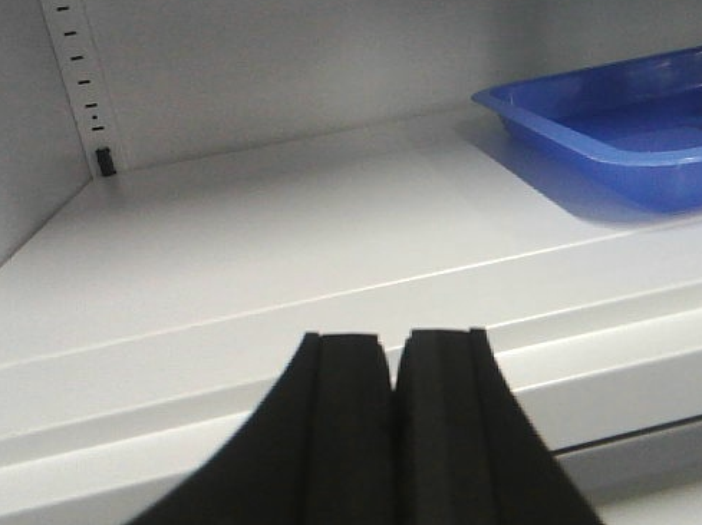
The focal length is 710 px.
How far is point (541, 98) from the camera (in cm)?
51.5
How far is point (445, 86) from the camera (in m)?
0.630
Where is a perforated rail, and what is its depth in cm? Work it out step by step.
Location: (72, 32)
Edge pixels: (50, 33), (86, 23)
Size in the image = sqrt((86 - 50)**2 + (33 - 23)**2) = 37 px
Physical size ~ 2.9 cm
Depth = focal length * physical size / size in the image = 710 * 2.9 / 37 = 55.6 cm
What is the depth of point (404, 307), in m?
0.270
